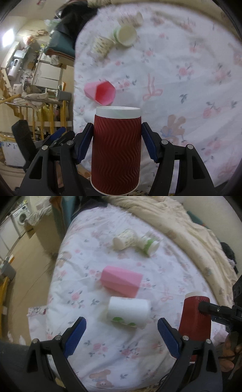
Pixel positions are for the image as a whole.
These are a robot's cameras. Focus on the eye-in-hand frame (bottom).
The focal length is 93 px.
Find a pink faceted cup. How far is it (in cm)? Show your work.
Pixel: (122, 282)
Endpoints: (100, 275), (139, 287)
Span in pixels = sqrt((139 - 100)^2 + (287 - 275)^2) = 41 px
Actual span: about 9.6 cm
Distance from the camera = focal length * actual span / span in pixels = 93 * 9.6 / 41 = 21.8 cm
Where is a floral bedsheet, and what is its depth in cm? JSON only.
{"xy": [174, 268], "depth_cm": 34.8}
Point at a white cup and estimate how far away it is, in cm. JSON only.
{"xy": [129, 312], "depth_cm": 18.0}
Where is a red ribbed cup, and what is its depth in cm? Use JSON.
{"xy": [195, 317], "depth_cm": 12.2}
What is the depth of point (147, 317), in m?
0.179
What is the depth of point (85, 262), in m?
0.262
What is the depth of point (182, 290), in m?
0.309
